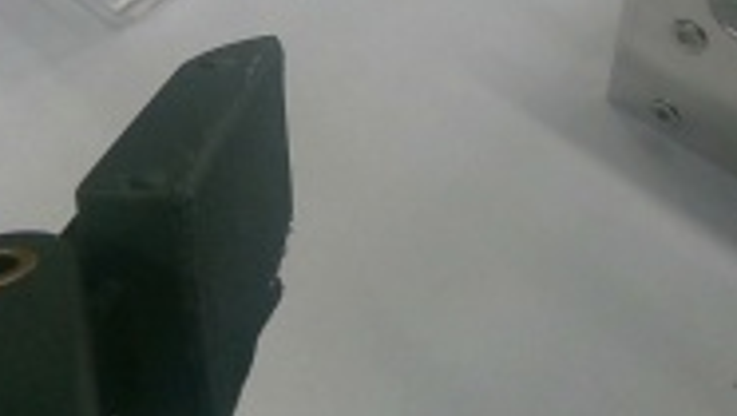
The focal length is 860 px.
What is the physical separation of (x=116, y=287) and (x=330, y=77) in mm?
158

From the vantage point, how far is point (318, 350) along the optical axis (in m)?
0.194

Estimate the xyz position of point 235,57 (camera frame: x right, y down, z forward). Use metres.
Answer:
(-0.015, -0.018, 0.100)

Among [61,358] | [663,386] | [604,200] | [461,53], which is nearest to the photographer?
[61,358]

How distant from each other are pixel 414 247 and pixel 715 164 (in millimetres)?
76

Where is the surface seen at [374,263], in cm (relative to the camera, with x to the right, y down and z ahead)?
(0.2, 1.2, 20.3)

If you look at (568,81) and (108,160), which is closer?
(108,160)

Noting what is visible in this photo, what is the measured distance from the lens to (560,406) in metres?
0.181

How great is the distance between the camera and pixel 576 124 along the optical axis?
0.214m

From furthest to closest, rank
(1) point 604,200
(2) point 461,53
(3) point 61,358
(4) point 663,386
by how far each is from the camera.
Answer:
1. (2) point 461,53
2. (1) point 604,200
3. (4) point 663,386
4. (3) point 61,358

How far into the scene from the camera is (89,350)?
67 millimetres

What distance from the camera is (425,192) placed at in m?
0.210

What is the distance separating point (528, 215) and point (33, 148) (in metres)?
0.128

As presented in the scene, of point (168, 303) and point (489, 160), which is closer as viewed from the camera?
point (168, 303)

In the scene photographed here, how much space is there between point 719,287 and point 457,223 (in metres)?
0.061

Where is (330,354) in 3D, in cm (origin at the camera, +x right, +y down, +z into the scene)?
(-0.7, 3.1, 19.3)

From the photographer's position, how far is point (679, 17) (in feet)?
0.580

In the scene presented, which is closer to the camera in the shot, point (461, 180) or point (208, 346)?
point (208, 346)

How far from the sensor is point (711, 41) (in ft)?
0.575

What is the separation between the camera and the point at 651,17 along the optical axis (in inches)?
7.20

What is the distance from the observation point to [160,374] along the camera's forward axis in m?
0.081

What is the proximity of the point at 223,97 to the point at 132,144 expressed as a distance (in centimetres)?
1.2
